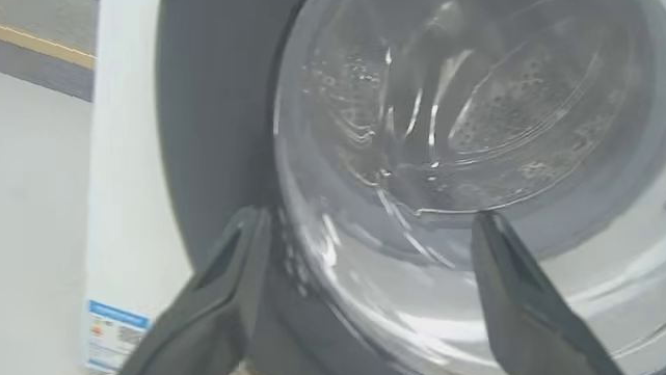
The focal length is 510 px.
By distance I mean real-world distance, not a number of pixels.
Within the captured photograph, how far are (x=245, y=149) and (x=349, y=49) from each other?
11.5 centimetres

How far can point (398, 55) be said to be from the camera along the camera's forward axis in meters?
0.40

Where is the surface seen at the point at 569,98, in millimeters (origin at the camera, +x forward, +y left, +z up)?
(385, -188, 70)

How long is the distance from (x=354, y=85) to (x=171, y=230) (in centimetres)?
22.4

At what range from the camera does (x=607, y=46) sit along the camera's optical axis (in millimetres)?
357

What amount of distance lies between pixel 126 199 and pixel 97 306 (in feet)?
0.52

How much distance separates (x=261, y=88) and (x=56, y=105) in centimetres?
96.1

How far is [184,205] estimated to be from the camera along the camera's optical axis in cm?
43.9

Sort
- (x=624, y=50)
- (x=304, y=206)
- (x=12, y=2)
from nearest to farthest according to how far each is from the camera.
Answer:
(x=624, y=50) < (x=304, y=206) < (x=12, y=2)

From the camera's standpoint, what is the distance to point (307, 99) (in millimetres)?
421

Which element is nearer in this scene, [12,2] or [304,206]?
[304,206]

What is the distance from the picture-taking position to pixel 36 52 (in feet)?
3.89

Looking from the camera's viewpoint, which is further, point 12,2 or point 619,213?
point 12,2

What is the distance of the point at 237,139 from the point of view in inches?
16.30

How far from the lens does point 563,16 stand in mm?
353

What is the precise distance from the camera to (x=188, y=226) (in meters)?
0.45

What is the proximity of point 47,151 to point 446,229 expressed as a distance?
0.86 meters

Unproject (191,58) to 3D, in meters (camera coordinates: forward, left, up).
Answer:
(0.381, 0.102, 0.093)

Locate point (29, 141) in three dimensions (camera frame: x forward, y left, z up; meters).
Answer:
(1.044, 0.587, 0.089)

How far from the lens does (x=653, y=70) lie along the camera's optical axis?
355 millimetres

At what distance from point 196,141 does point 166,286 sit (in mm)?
196

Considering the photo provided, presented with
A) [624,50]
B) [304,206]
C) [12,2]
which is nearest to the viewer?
[624,50]

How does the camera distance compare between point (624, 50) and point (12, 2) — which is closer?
point (624, 50)
